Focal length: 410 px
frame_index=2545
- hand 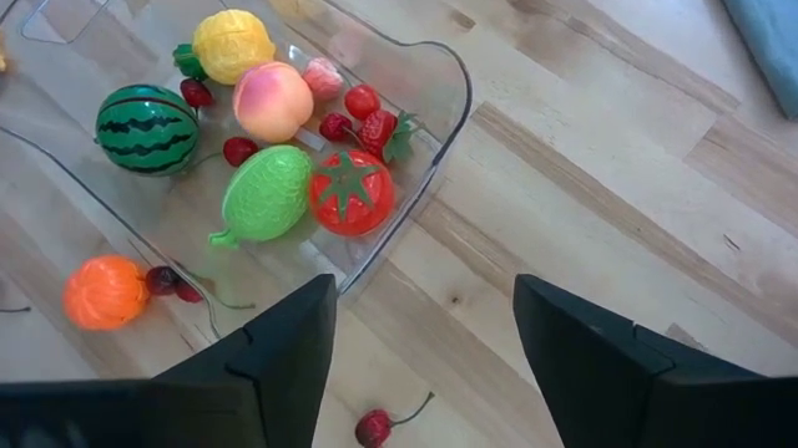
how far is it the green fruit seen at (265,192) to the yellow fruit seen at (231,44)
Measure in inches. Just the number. 4.3
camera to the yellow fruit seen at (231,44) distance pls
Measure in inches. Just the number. 10.9
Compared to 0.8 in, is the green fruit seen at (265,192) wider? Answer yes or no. yes
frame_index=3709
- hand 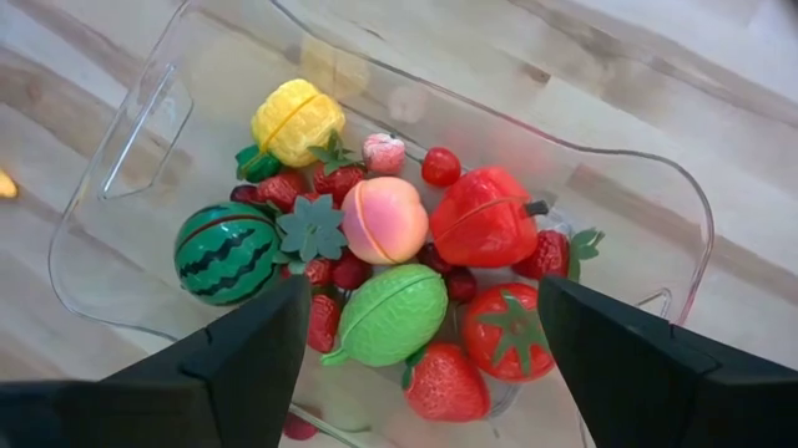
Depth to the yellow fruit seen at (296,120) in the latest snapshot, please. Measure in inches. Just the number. 9.6
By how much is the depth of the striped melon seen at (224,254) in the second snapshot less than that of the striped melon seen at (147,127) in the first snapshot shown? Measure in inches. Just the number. 1.6
